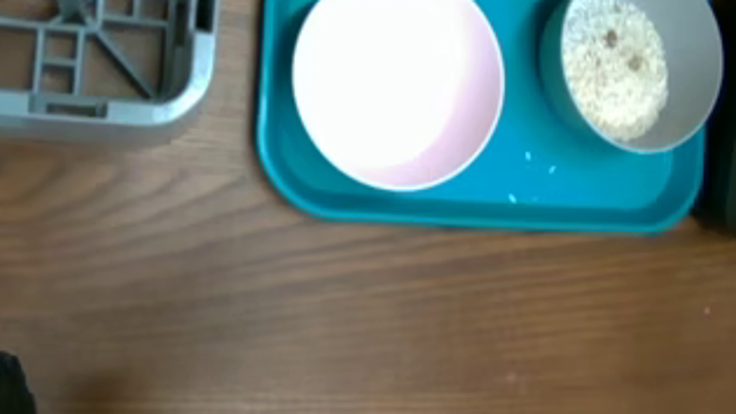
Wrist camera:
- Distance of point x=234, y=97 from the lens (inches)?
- Approximately 16.7 in
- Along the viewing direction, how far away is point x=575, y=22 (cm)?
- Approximately 47.6 cm
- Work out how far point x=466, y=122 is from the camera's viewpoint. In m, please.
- Approximately 0.427 m
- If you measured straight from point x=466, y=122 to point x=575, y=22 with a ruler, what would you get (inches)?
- Approximately 4.6 in
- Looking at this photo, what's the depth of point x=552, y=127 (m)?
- Approximately 0.484 m
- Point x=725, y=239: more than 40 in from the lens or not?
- No
